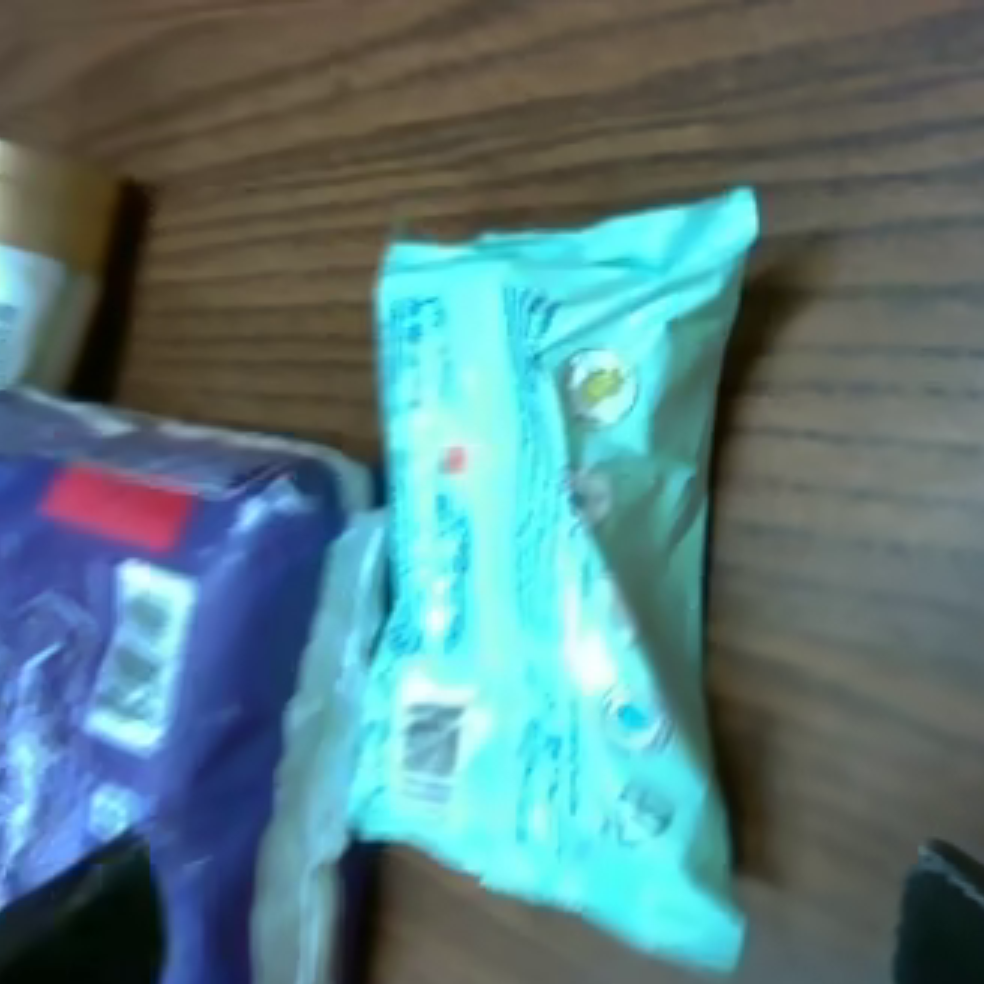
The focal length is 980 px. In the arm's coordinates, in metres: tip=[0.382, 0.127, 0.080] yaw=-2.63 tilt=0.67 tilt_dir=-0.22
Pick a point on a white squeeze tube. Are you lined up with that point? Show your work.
White squeeze tube: pixel (10, 220)
Spot straight below the gripper: (788, 733)
Error right in the picture ≈ -0.186 m
Error up in the picture ≈ 0.112 m
Picture right, in the arm's axes = (cos(yaw), sin(yaw)) = (cos(-2.63), sin(-2.63)) = (-0.872, -0.490)
Picture up, in the arm's axes = (-sin(yaw), cos(yaw)) = (0.490, -0.872)
Move = error right * picture right + error up * picture up = -0.186 * (-0.872, -0.490) + 0.112 * (0.490, -0.872) = (0.217, -0.007) m
Goal = tip + move = (0.382, 0.127) + (0.217, -0.007) = (0.599, 0.120) m
Distance to move = sqrt(0.217^2 + (-0.007)^2) = 0.217 m
Lined up (within 0.02 m)? 0.217 >= 0.02, so no
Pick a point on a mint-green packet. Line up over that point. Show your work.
Mint-green packet: pixel (538, 763)
Spot straight below the gripper: (788, 733)
Error right in the picture ≈ -0.038 m
Error up in the picture ≈ -0.006 m
Picture right, in the arm's axes = (cos(yaw), sin(yaw)) = (cos(-2.63), sin(-2.63)) = (-0.872, -0.490)
Picture up, in the arm's axes = (-sin(yaw), cos(yaw)) = (0.490, -0.872)
Move = error right * picture right + error up * picture up = -0.038 * (-0.872, -0.490) + (-0.006) * (0.490, -0.872) = (0.030, 0.024) m
Goal = tip + move = (0.382, 0.127) + (0.030, 0.024) = (0.412, 0.151) m
Distance to move = sqrt(0.030^2 + 0.024^2) = 0.038 m
Lined up before the move (within 0.02 m)? 0.038 >= 0.02, so no
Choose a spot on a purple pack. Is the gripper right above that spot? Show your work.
Purple pack: pixel (136, 625)
Spot straight below the gripper: (788, 733)
Error right in the picture ≈ -0.105 m
Error up in the picture ≈ 0.018 m
Picture right, in the arm's axes = (cos(yaw), sin(yaw)) = (cos(-2.63), sin(-2.63)) = (-0.872, -0.490)
Picture up, in the arm's axes = (-sin(yaw), cos(yaw)) = (0.490, -0.872)
Move = error right * picture right + error up * picture up = -0.105 * (-0.872, -0.490) + 0.018 * (0.490, -0.872) = (0.100, 0.036) m
Goal = tip + move = (0.382, 0.127) + (0.100, 0.036) = (0.482, 0.163) m
Distance to move = sqrt(0.100^2 + 0.036^2) = 0.106 m
Lined up (within 0.02 m)? 0.106 >= 0.02, so no
